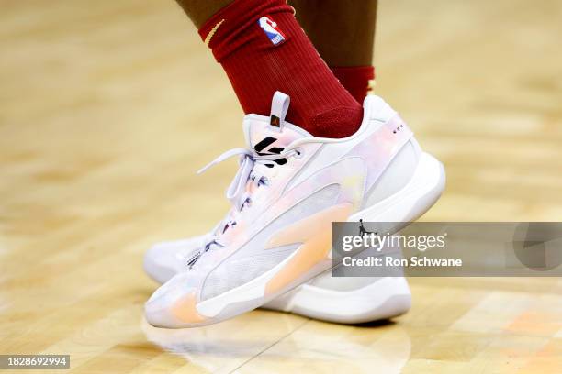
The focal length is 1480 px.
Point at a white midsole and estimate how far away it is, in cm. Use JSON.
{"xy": [376, 213], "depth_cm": 143.2}
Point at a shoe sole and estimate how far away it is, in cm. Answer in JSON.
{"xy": [310, 254], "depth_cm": 142.7}
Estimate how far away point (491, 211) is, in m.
1.901
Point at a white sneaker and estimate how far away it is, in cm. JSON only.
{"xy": [297, 210], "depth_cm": 143.0}
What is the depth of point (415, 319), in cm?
151.9
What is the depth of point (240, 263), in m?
1.427
